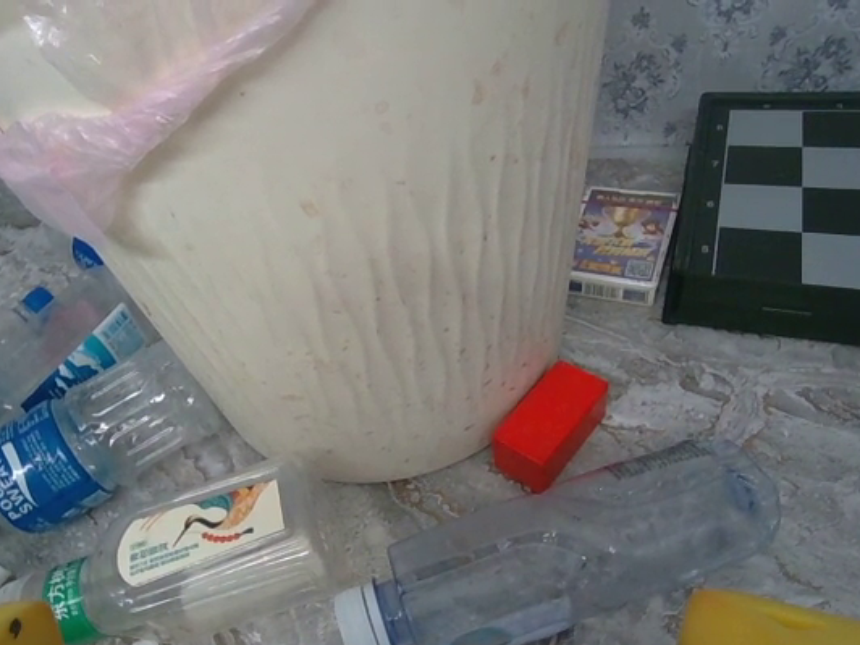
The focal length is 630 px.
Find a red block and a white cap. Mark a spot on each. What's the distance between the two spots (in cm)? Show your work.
Red block: at (552, 425), depth ≈ 30.6 cm
White cap: at (362, 628), depth ≈ 25.2 cm
Difference across the image ≈ 12.0 cm
Depth difference = 30.6 - 25.2 = 5.4 cm
Distance = √(difference across the image² + depth difference²) = √(12.0² + 5.4²) = 13.2 cm
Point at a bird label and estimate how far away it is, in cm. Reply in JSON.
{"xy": [191, 560], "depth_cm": 26.6}
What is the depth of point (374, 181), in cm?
18.6
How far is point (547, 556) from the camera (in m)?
0.246
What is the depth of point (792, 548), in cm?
27.5
